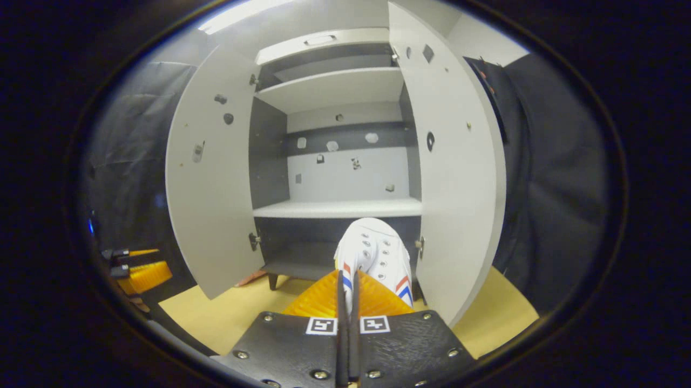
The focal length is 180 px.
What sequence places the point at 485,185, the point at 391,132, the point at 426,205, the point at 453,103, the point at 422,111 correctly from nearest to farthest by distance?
1. the point at 485,185
2. the point at 453,103
3. the point at 422,111
4. the point at 426,205
5. the point at 391,132

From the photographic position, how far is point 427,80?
0.200m

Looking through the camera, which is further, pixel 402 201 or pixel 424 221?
pixel 402 201

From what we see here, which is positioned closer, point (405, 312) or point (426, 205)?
point (405, 312)

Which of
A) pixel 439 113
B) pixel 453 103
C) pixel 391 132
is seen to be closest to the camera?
pixel 453 103

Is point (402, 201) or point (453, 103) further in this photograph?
point (402, 201)

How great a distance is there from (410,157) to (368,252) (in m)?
0.489

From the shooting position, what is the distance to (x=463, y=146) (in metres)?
0.161

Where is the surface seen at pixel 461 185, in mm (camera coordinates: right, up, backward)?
(142, 18, -179)

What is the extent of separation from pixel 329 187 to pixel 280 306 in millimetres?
538

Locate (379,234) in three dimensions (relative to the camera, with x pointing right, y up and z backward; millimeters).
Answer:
(35, -45, -182)

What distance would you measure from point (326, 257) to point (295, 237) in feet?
0.772

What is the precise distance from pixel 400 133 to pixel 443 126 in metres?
0.453

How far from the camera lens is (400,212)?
383mm

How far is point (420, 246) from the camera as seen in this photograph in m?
0.371

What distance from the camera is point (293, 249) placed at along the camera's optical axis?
58.9cm

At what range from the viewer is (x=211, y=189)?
305 millimetres

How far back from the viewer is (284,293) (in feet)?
1.553

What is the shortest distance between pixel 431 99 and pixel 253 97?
533mm

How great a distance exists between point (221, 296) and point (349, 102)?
0.987 meters

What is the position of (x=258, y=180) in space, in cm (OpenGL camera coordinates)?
(-28.7, 6.5, -50.7)

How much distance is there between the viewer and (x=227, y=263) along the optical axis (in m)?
0.320

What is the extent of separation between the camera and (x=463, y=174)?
0.171 m
